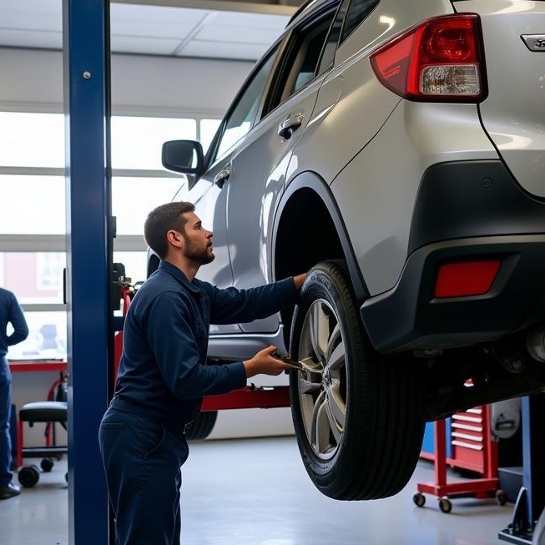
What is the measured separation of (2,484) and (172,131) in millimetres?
4741

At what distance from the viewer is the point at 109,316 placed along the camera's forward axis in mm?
4161

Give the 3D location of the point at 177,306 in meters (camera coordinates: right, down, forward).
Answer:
(-0.30, 0.11, 2.92)

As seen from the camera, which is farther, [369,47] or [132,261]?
[132,261]

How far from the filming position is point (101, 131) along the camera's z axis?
4144 mm

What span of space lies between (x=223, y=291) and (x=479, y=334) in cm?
123

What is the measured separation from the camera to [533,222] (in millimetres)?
1983

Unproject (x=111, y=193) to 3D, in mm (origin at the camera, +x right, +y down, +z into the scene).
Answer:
(-724, -356, 4181)

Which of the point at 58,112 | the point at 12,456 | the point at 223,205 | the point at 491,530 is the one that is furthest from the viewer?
the point at 58,112

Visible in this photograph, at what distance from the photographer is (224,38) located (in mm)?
9556

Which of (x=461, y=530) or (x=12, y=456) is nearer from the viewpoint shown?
(x=461, y=530)

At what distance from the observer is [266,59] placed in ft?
11.7

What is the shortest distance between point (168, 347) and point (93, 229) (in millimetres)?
1422

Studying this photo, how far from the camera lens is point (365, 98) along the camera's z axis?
7.47 ft

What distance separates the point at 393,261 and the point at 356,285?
20 cm

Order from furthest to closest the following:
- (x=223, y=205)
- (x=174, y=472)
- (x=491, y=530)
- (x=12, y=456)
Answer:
(x=12, y=456) > (x=491, y=530) > (x=223, y=205) > (x=174, y=472)

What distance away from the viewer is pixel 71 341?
13.5 feet

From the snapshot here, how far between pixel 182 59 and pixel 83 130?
6288mm

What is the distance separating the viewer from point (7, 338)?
22.3 feet

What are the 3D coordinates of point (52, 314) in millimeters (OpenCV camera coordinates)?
(-2282, 431, 9565)

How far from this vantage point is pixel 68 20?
411cm

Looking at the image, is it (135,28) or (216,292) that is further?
(135,28)

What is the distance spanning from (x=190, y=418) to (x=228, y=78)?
7.75 meters
